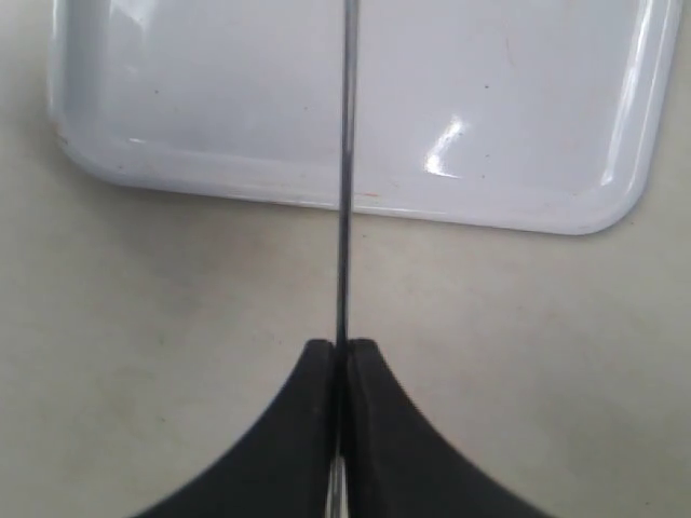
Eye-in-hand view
Query: Find out if the thin metal skewer at (346, 162) is farther than 400 mm from the camera
Return JSON.
Result: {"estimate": false}
Query: More than 570 mm between the camera and the point at (629, 55)? Return JSON.
Result: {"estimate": false}
Query: From this vantage point, how far off is the point at (406, 144)? Measure in mm. Return JSON.
Result: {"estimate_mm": 242}
Query: What depth does the camera see the point at (130, 54) at? Measure in mm. Return JSON.
Result: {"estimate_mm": 225}
